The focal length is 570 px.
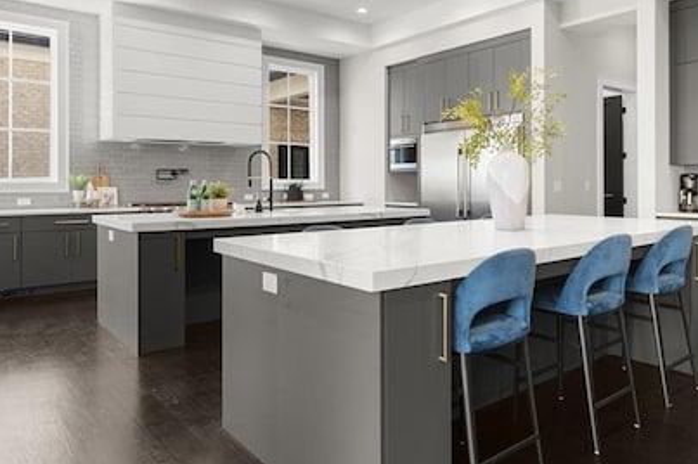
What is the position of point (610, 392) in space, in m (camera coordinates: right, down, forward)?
(1.38, 0.84, 2.96)

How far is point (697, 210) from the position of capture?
4895mm

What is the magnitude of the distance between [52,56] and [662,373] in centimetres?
662

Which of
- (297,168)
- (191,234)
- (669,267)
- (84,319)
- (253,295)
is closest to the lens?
(253,295)

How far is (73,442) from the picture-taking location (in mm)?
2694

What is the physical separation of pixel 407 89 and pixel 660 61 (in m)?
3.43

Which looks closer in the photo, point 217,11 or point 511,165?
point 511,165

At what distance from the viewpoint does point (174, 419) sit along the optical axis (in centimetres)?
291

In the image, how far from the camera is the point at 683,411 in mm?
2711

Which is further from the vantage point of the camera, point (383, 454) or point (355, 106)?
point (355, 106)

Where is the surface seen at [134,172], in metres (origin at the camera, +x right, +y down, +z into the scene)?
(-2.47, -0.72, 6.98)

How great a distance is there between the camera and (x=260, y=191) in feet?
25.7

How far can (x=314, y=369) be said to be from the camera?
205 centimetres

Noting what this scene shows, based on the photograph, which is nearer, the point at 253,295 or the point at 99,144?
the point at 253,295

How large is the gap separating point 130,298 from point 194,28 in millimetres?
3711

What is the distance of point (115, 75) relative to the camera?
6150 millimetres

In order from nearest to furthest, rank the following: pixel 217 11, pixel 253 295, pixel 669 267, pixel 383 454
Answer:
pixel 383 454
pixel 253 295
pixel 669 267
pixel 217 11

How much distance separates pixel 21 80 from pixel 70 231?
1769mm

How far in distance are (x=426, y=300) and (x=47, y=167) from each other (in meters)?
5.98

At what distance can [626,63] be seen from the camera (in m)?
6.41

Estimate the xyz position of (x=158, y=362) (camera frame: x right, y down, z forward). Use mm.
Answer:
(-1162, 797, 3807)

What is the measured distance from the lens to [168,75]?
21.1 feet

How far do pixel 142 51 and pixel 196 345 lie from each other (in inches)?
141
